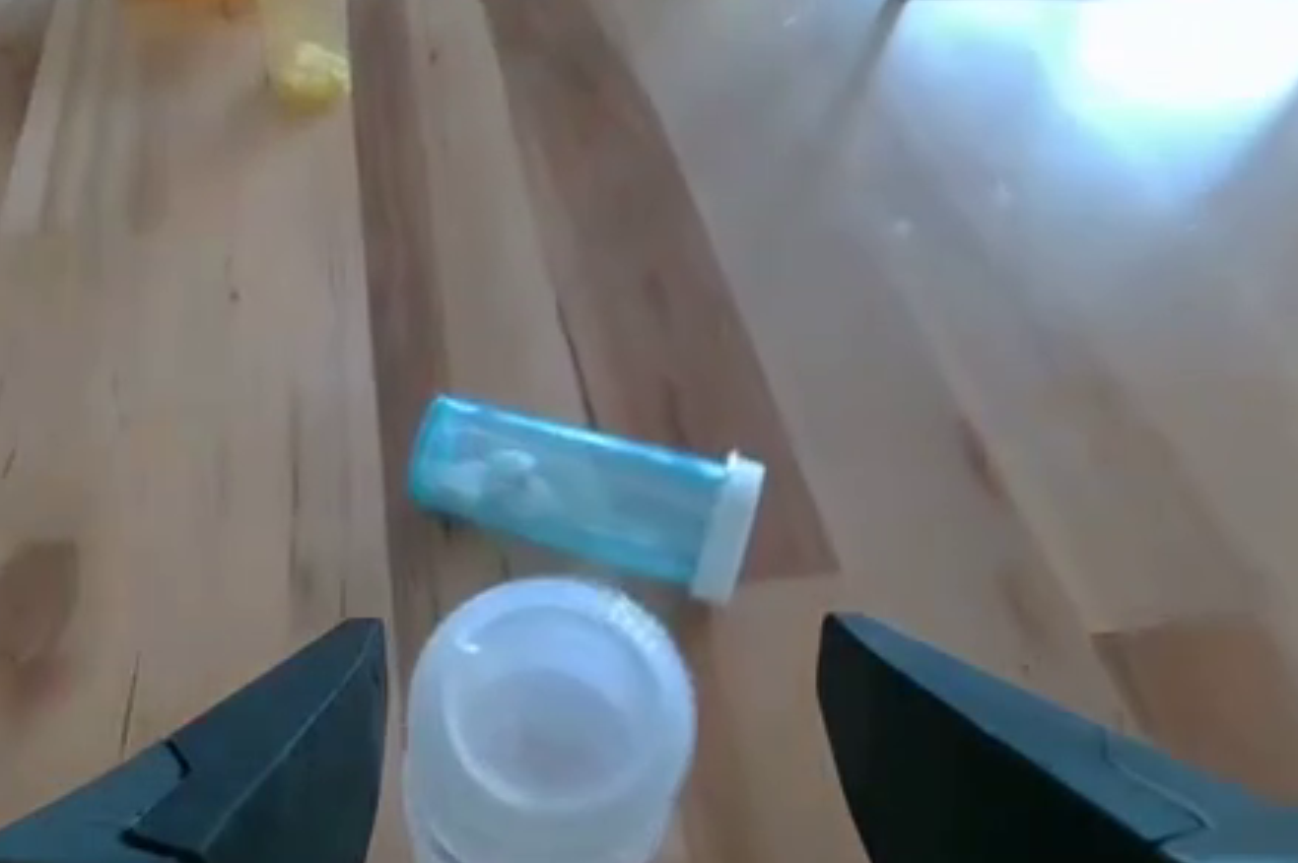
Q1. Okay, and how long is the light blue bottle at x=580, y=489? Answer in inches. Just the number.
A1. 2.5

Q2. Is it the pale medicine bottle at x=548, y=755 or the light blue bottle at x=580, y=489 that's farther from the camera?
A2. light blue bottle

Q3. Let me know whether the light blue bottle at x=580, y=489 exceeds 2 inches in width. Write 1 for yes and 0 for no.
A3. 0

